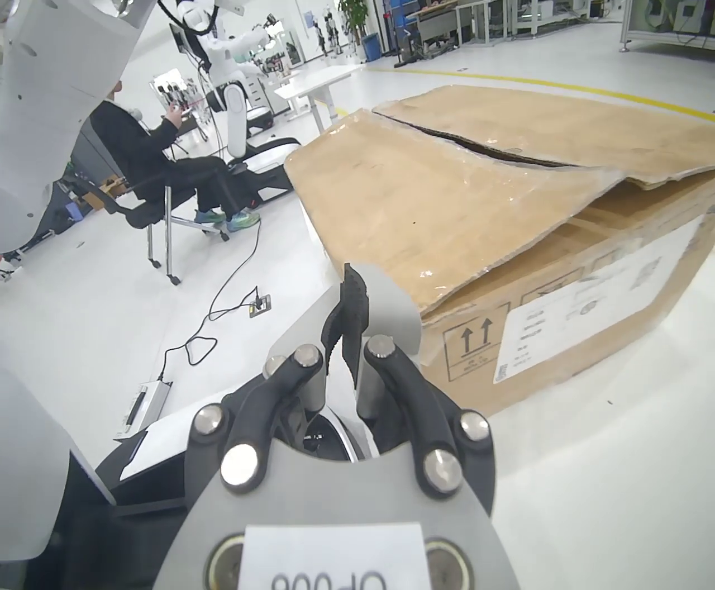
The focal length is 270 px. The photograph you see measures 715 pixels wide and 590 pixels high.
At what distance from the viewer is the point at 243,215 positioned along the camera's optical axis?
6.711ft

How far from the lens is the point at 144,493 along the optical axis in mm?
561

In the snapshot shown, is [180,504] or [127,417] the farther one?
[127,417]

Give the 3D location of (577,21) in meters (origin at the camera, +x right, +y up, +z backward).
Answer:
(3.312, 3.707, -3.149)

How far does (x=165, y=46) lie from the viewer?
4330mm

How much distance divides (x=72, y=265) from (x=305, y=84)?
2.910m

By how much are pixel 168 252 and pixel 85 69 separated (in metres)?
1.715

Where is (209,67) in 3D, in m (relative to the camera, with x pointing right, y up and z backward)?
(-0.841, 1.396, -1.625)

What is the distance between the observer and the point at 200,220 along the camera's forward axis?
222.0 centimetres

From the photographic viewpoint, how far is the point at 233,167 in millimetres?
2113

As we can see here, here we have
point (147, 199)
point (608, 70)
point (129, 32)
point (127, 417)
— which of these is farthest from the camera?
point (608, 70)

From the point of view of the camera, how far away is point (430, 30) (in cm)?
422.3

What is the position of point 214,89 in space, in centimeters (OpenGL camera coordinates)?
(-89.6, 139.1, -182.5)

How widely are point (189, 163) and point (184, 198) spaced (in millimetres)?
232

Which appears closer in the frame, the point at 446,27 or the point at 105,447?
the point at 105,447

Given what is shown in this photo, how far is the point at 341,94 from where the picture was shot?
14.330ft

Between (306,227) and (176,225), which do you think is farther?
(176,225)

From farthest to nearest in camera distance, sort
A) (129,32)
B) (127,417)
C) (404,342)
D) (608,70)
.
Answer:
(608,70) > (127,417) > (129,32) > (404,342)

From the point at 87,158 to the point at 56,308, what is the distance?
2.795 meters

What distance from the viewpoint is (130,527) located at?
473 mm

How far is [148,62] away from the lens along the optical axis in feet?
14.295

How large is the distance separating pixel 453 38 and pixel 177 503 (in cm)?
630.5

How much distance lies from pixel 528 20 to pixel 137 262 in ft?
18.292
